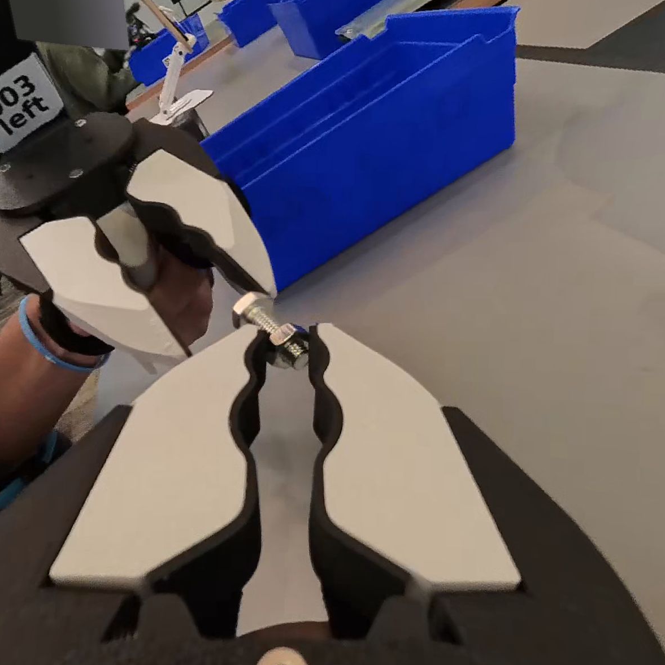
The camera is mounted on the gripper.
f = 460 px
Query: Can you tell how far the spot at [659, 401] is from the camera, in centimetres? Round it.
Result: Estimated at 23 centimetres.
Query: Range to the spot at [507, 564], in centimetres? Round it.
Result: About 7 centimetres.
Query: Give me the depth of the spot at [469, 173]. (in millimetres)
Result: I'd estimate 441 millimetres.
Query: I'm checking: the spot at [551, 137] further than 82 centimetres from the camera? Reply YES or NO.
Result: NO
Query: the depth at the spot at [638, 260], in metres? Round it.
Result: That's 0.29 metres.
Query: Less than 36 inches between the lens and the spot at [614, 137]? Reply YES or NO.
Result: YES
